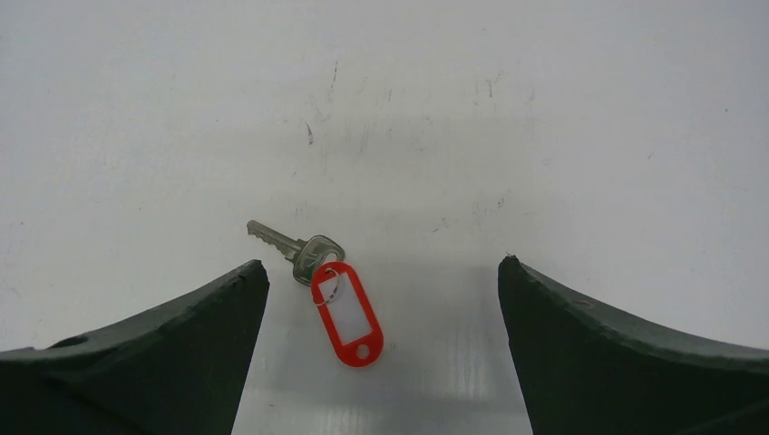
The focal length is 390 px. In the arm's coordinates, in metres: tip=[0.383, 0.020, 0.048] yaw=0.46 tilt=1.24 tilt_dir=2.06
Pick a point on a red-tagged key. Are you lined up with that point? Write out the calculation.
Red-tagged key: at (351, 323)
Spot straight below the gripper: (388, 282)
Gap right in the image ≈ -0.016 m
Gap up in the image ≈ -0.018 m
Image right, in the arm's axes = (cos(yaw), sin(yaw)) = (cos(0.46), sin(0.46)) = (0.896, 0.444)
Image up, in the arm's axes = (-sin(yaw), cos(yaw)) = (-0.444, 0.896)
Move = gap right · image right + gap up · image up = -0.016 · (0.896, 0.444) + (-0.018) · (-0.444, 0.896) = (-0.006, -0.023) m
Goal = tip + move = (0.383, 0.020) + (-0.006, -0.023) = (0.377, -0.003) m
Distance to move = √((-0.006)² + (-0.023)²) = 0.024 m
Lined up (within 0.02 m)? 0.024 ≥ 0.02, so no
